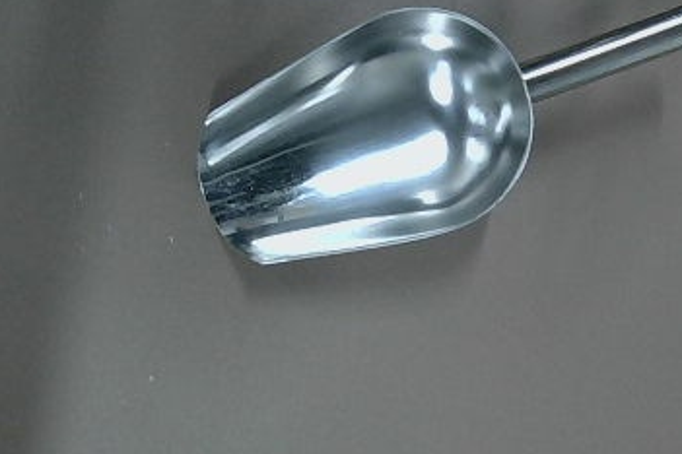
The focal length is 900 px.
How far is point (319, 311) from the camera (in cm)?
41.6
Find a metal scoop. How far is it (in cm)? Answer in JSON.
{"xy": [387, 138], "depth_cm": 39.3}
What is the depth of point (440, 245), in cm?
42.6
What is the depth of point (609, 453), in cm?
44.0
